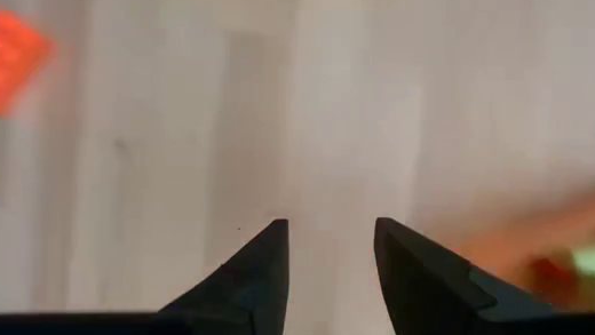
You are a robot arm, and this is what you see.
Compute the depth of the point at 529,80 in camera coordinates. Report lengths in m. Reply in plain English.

As far as I can tell, the point at 529,80 is 0.260 metres from the camera.

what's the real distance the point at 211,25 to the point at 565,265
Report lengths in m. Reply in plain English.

Between the point at 211,25 and the point at 565,265, the distance is 0.263 metres.

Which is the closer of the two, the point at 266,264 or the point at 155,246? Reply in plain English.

Looking at the point at 266,264 and the point at 155,246, what sits nearer the lens is the point at 266,264.

